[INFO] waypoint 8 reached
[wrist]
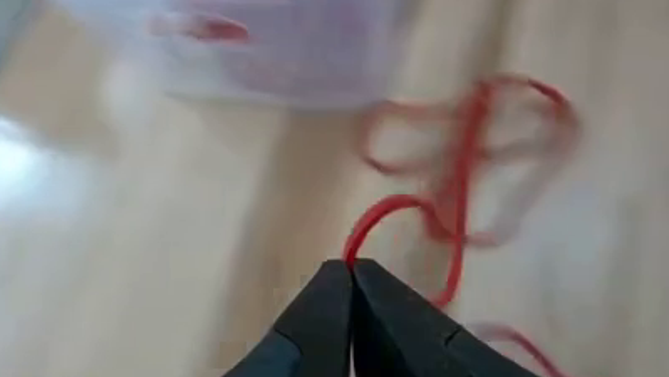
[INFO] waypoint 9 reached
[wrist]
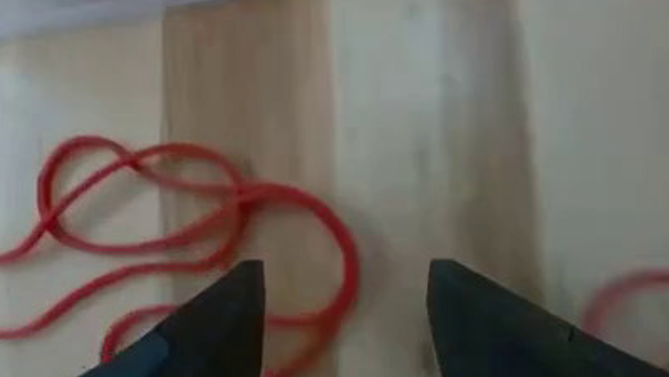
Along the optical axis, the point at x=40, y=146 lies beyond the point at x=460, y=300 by 0.051 m.
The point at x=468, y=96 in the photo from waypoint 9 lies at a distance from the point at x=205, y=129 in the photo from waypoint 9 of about 0.063 m.
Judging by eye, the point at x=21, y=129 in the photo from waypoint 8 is 0.282 m from the camera.
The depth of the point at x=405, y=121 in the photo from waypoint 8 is 0.230 m.
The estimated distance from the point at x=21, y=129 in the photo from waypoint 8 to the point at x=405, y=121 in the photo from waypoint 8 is 0.205 m.
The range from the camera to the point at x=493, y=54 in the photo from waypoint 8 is 0.233 m.
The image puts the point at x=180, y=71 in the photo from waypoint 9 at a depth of 0.136 m.
